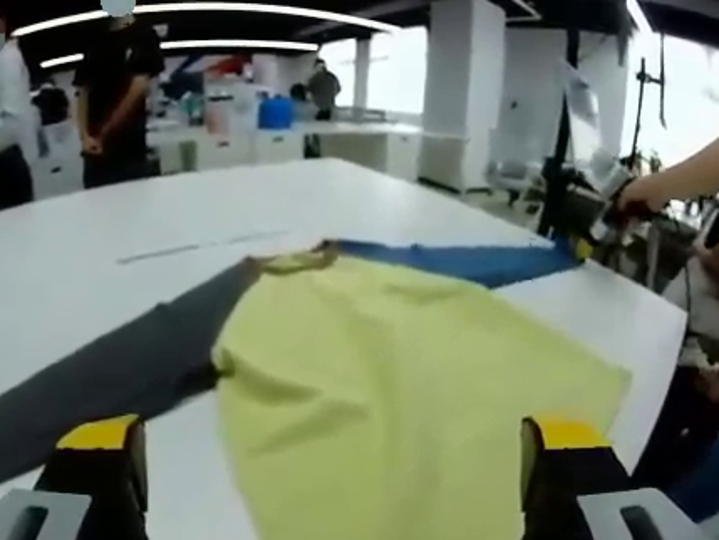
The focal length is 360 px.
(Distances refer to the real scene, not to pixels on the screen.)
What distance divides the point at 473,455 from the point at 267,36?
6755 millimetres

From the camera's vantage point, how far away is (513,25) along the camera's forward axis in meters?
3.811

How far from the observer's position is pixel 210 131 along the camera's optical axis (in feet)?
7.500

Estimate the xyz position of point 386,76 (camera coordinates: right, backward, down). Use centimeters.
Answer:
(47.0, -502.0, -304.1)

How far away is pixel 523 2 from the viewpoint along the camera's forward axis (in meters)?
3.208

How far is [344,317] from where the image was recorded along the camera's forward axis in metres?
0.357

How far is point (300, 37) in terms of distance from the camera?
5451 mm

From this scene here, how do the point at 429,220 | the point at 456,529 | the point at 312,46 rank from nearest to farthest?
the point at 456,529 → the point at 429,220 → the point at 312,46

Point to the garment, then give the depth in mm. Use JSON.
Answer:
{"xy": [401, 431], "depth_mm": 235}

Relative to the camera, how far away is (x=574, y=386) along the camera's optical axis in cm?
28.0

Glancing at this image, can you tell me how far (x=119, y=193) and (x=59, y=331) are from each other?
0.657m

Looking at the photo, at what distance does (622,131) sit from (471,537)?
4697mm

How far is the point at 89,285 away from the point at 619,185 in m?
0.793

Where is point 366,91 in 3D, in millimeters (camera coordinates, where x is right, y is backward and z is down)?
(154, -5398, -2959)

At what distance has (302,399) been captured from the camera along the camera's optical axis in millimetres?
251

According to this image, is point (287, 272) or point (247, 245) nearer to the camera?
point (287, 272)

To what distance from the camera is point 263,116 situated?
2439 mm

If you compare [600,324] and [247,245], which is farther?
[247,245]
